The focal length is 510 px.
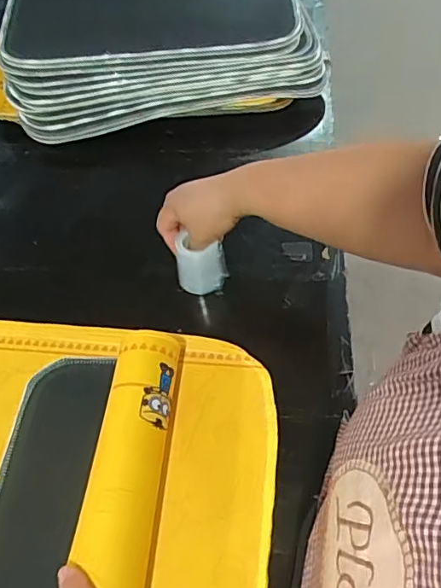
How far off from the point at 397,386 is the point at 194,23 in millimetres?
913

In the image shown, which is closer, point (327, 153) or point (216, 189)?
point (327, 153)

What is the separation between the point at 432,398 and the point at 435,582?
0.080 meters

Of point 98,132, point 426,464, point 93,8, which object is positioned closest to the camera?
point 426,464

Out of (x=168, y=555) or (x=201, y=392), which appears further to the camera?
(x=201, y=392)

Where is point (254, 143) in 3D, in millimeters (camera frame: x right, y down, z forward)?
(54, -238, 791)

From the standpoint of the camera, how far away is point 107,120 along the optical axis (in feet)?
2.579

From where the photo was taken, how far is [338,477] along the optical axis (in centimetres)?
27.1

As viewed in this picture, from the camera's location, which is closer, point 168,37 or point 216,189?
point 216,189

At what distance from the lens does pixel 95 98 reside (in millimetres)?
796

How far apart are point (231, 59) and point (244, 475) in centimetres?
64.1

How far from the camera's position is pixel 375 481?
0.238m

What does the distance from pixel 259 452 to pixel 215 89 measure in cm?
56.9

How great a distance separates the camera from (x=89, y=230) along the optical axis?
2.324 ft

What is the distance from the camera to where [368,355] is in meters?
1.600

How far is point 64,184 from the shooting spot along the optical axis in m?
0.761

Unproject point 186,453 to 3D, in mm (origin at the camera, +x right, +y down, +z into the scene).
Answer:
(-32, 151, 487)

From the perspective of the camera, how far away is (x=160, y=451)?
0.455 metres

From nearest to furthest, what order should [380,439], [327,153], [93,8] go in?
[380,439] < [327,153] < [93,8]

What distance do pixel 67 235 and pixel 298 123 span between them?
16.12 inches

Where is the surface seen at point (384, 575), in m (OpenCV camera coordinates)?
(0.068, 0.116, 0.211)

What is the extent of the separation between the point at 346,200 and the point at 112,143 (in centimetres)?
47.0

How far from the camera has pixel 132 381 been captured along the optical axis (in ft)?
1.554
